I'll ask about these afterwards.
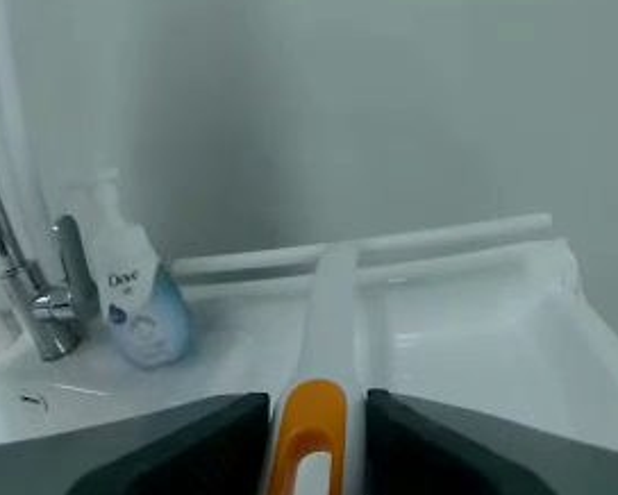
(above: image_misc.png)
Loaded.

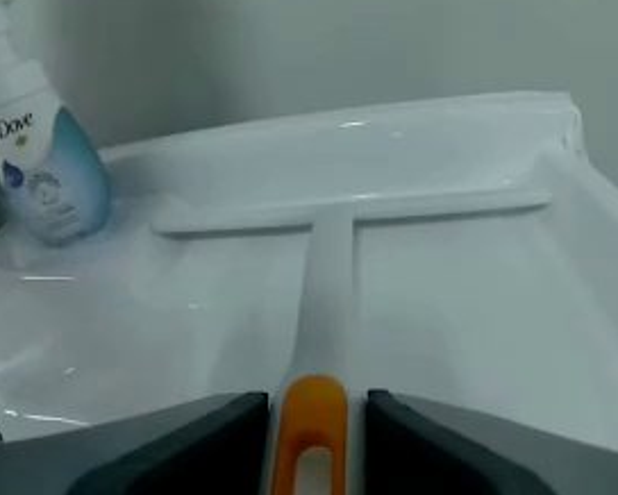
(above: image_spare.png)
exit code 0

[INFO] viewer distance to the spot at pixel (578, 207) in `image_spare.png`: 0.163 m
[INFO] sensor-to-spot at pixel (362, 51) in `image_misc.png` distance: 0.327 m
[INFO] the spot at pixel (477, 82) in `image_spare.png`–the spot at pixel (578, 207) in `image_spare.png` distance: 0.186 m
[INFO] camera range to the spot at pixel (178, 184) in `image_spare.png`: 0.233 m
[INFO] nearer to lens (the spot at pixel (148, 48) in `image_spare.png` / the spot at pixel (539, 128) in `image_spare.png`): The spot at pixel (539, 128) in `image_spare.png`
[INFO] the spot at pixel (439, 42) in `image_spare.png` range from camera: 0.273 m
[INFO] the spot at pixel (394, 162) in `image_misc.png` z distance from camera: 0.362 m
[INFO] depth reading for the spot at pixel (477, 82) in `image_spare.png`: 0.288 m
